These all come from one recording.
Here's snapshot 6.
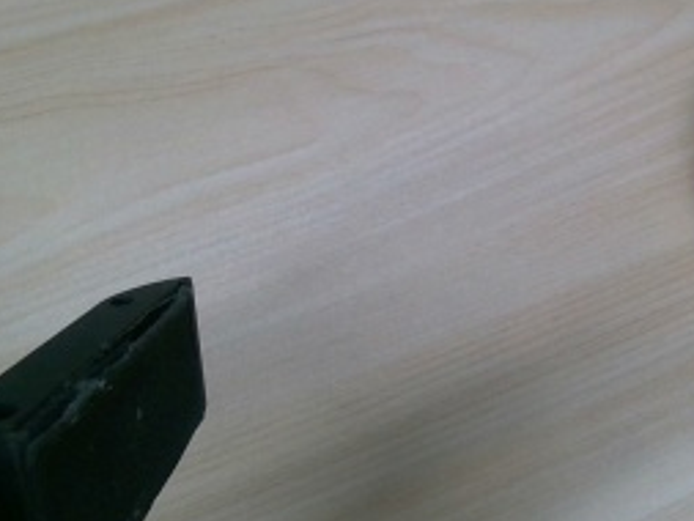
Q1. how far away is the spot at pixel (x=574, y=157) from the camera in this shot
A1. ~16.5 cm.

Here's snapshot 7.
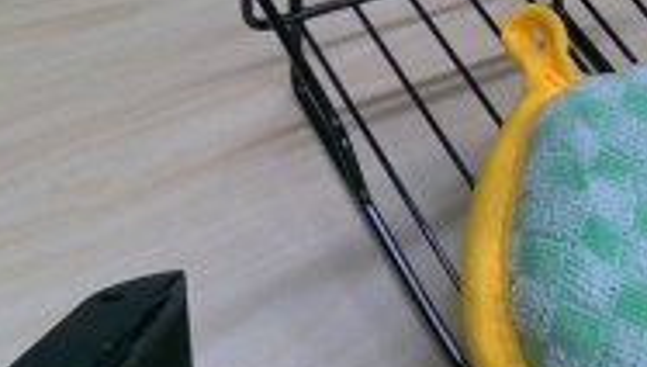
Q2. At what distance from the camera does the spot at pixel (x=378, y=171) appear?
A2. ~23.8 cm.

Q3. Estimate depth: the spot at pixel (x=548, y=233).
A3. ~15.3 cm.

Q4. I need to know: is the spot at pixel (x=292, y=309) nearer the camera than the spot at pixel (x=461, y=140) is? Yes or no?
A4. Yes.

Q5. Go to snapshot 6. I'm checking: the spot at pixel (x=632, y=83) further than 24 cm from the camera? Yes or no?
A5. No.

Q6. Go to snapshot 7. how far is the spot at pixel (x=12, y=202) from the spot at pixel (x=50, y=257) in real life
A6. ~2.2 cm.

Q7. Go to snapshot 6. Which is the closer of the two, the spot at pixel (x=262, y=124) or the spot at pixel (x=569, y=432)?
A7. The spot at pixel (x=569, y=432).

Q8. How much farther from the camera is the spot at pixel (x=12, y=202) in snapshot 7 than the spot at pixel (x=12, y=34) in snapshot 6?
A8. 4.2 cm.

